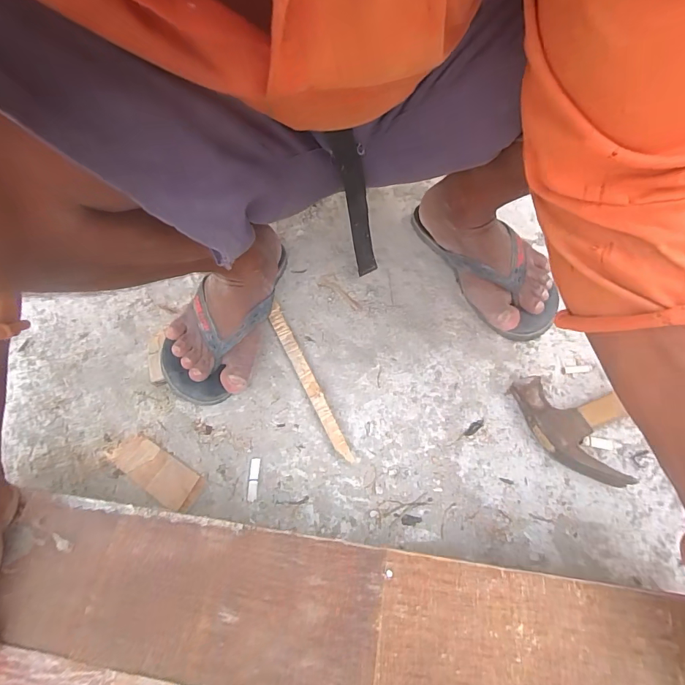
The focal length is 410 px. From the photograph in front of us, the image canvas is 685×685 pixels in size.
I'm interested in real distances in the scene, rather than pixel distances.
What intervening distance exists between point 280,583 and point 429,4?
0.340 m

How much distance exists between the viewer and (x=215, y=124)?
222 millimetres

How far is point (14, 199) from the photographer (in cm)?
15.3

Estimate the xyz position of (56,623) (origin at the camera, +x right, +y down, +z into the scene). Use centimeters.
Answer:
(-19.1, 18.9, 27.4)

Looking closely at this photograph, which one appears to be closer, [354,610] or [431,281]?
[354,610]

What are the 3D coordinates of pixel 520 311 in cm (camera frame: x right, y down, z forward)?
(20.3, -3.5, 46.2)

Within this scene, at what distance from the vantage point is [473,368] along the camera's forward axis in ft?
1.512

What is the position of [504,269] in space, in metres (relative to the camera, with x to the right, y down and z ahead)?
(0.188, -0.085, 0.470)

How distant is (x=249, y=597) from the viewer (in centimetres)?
28.3

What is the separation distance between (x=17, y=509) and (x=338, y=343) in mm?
323

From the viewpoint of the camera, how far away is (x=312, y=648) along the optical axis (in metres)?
0.269

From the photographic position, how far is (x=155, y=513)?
1.010 ft

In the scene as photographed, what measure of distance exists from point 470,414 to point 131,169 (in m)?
0.378

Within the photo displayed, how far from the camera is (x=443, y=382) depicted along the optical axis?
455 millimetres

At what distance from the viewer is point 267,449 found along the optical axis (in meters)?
0.431

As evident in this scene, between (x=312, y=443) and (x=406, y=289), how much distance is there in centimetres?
23.0

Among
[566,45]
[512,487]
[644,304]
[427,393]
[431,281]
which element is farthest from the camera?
[431,281]

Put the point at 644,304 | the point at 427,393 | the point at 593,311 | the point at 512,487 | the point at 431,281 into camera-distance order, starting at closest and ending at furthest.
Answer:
the point at 644,304
the point at 593,311
the point at 512,487
the point at 427,393
the point at 431,281

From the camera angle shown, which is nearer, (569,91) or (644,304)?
(569,91)

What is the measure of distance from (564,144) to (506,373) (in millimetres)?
291

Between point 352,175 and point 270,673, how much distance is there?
1.267ft

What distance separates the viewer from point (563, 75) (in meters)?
0.189

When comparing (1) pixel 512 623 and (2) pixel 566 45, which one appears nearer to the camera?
(2) pixel 566 45
